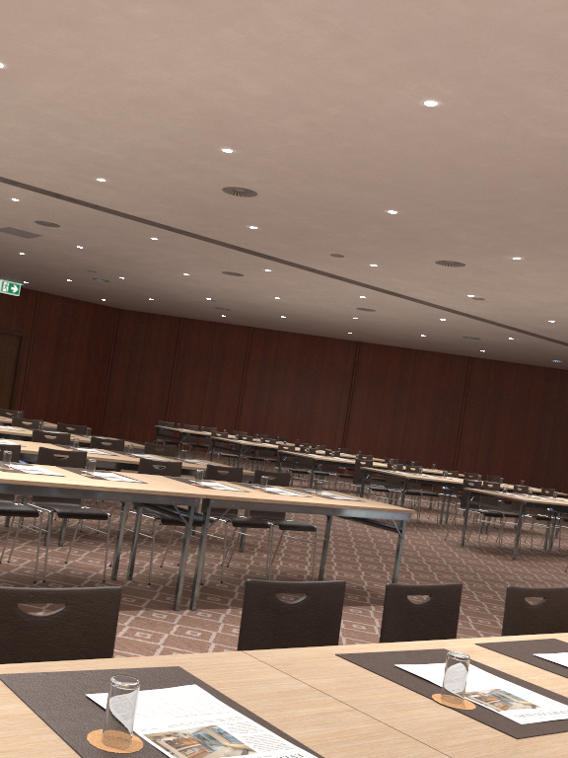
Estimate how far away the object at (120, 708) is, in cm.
156.1
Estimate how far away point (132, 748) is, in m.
1.57
